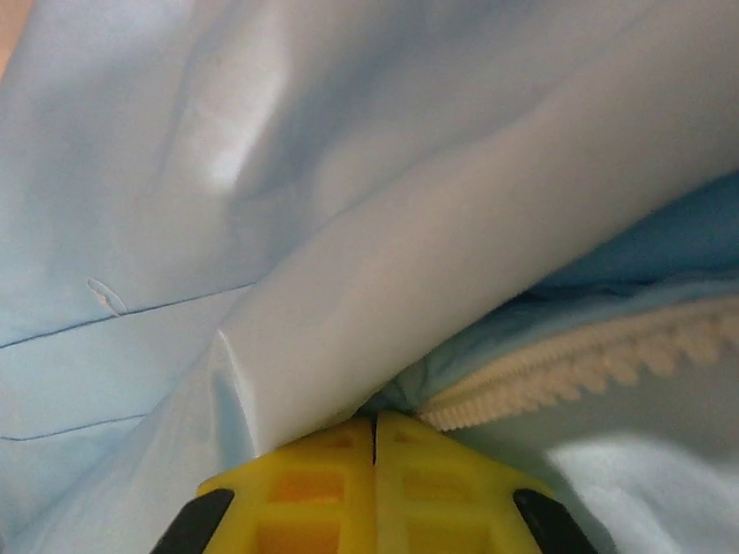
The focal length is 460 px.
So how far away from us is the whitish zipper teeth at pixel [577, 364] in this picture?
2.6 inches

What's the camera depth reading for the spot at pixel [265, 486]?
2.6 inches

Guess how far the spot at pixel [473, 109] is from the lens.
3.4 inches

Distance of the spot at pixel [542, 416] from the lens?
2.8 inches

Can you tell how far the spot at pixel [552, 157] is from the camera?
2.5 inches

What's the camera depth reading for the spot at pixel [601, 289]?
2.9 inches

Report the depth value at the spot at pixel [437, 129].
3.6 inches

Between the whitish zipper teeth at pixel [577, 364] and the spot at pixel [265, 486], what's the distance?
1.9 inches

